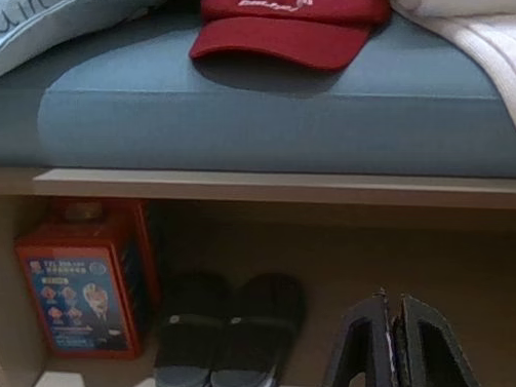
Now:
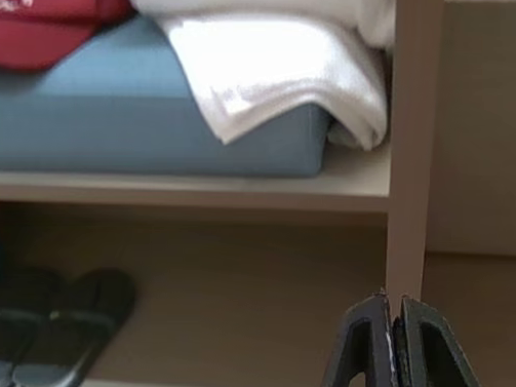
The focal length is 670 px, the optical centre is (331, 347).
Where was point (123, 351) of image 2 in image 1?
[310, 357]
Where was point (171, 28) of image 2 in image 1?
[456, 30]
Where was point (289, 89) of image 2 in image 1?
out of view
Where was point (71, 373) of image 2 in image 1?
[269, 379]
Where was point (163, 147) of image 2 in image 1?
[455, 149]
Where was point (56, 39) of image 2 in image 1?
[343, 41]
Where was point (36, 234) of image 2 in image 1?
[183, 239]
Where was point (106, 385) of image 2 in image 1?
out of view
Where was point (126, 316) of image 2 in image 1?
[302, 321]
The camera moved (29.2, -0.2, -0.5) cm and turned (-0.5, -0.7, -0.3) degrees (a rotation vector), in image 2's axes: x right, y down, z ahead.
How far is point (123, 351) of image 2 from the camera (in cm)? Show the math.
Match in image 1: (310, 357)
Lens distortion: small
With the camera's turn undone = (310, 357) rotated by (0.5, 0.7, 0.3) degrees = (318, 351)
Parallax in x = 318 − 123 = 195 px
Pixels from centre = 318 − 331 = -13 px
Depth = (focal length × move right − pixels from centre × move ahead) ÷ parallax = (670 × 29.2 − (-13) × (-0.5)) ÷ 195 = (19564 − 6.5) ÷ 195 = 19557.5 ÷ 195 = 100.3 cm
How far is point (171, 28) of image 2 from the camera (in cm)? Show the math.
Match in image 1: (456, 30)
Lens distortion: small
With the camera's turn undone = (456, 30) rotated by (0.5, 0.7, 0.3) degrees = (467, 23)
Parallax in x = 467 − 171 = 296 px
Pixels from centre = 467 − 331 = 136 px
Depth = (focal length × move right − pixels from centre × move ahead) ÷ parallax = (670 × 29.2 − 136 × (-0.5)) ÷ 296 = (19564 − (-68)) ÷ 296 = 19632 ÷ 296 = 66.3 cm
